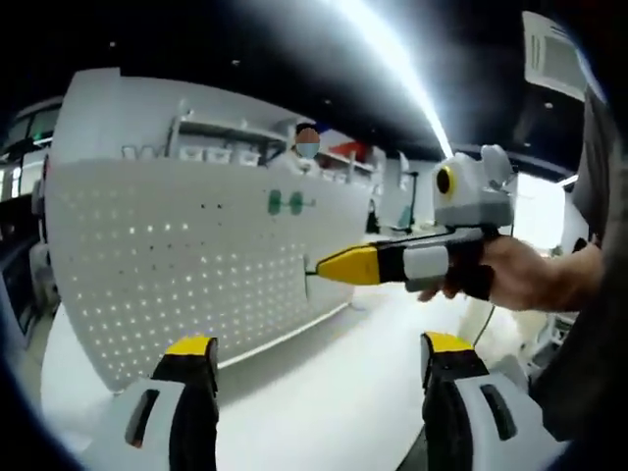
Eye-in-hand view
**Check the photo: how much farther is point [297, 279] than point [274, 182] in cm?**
10 cm

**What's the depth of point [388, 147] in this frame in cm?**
481 cm

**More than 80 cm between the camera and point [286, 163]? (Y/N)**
Y

